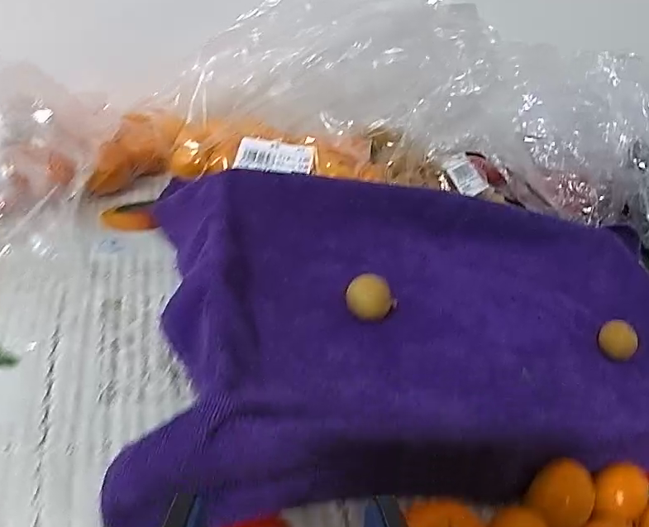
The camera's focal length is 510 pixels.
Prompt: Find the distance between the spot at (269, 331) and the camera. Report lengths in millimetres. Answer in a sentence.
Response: The camera sees the spot at (269, 331) at a depth of 253 millimeters.

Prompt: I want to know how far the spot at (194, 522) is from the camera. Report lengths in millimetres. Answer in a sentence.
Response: The spot at (194, 522) has a depth from the camera of 94 millimeters.

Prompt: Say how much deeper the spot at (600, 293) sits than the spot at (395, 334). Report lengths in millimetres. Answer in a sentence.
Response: The additional distance from the camera to the spot at (600, 293), beyond the spot at (395, 334), is 89 millimeters.

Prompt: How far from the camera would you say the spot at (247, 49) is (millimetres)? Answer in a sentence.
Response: The picture puts the spot at (247, 49) at a depth of 387 millimeters.

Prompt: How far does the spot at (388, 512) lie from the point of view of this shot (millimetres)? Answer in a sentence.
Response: Seen from the camera, the spot at (388, 512) lies at a depth of 98 millimeters.

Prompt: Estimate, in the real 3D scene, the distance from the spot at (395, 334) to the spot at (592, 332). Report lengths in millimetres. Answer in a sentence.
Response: In the real scene, the spot at (395, 334) and the spot at (592, 332) are separated by 155 millimeters, point to point.

